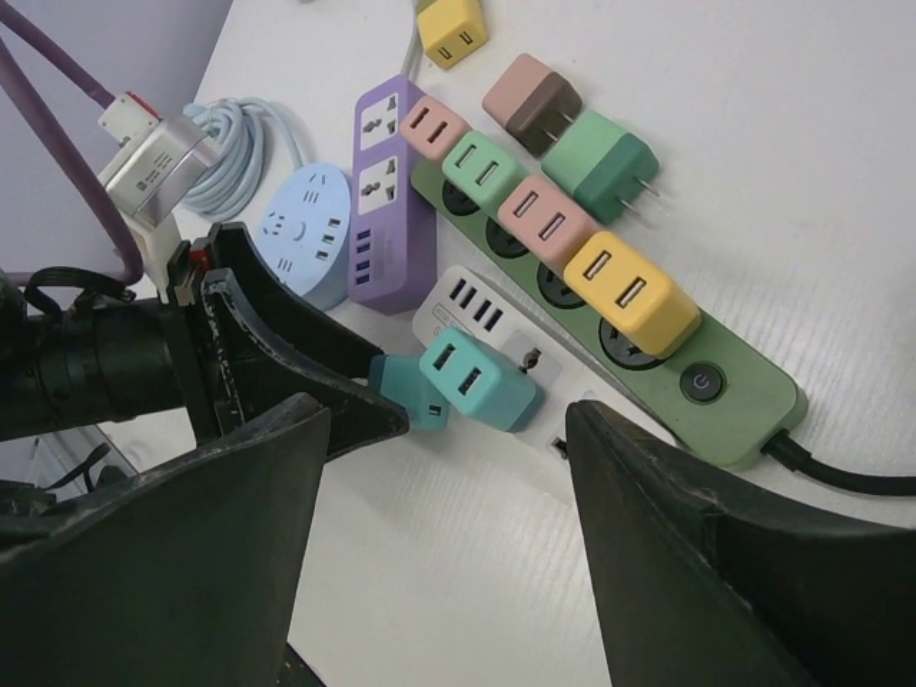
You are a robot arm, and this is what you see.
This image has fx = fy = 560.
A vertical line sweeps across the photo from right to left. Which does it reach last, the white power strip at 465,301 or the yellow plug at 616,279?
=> the white power strip
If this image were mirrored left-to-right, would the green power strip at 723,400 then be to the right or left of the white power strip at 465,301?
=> left
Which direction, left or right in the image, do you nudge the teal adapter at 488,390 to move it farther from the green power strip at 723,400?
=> left
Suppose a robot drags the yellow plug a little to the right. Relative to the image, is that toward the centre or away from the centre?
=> away from the centre
